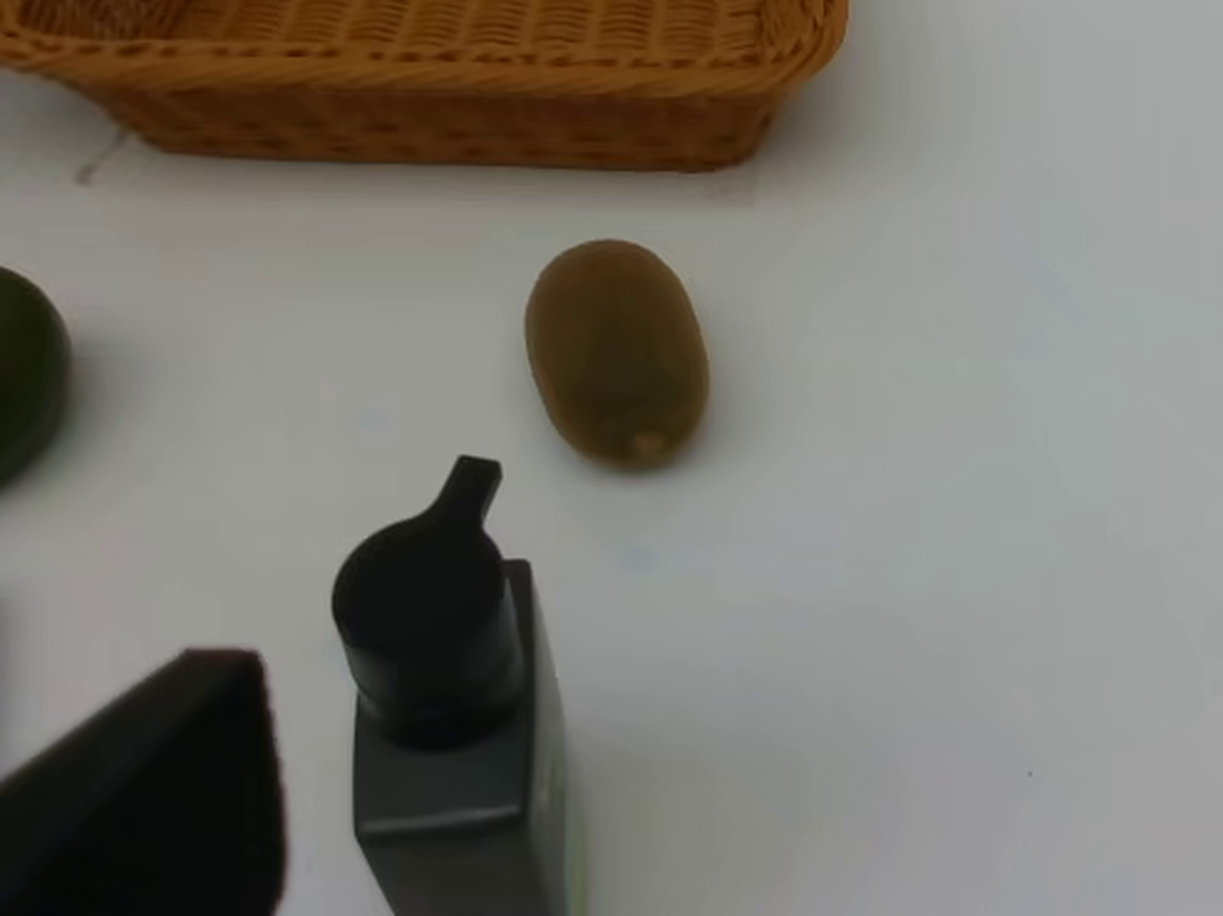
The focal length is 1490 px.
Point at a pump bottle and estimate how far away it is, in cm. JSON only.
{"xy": [452, 721], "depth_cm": 27.6}
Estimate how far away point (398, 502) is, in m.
0.46
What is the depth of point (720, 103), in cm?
51.7
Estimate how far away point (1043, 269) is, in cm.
52.7
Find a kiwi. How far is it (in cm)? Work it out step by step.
Pixel: (616, 353)
Opposite edges: (537, 383), (700, 329)
Size in pixels = sqrt((700 - 537)^2 + (383 - 329)^2) = 172 px
True size ≈ 5.3 cm
Distance from the camera = focal length * true size / size in pixels = 1490 * 5.3 / 172 = 45.9 cm
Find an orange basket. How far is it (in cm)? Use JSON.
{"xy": [450, 107], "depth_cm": 52.2}
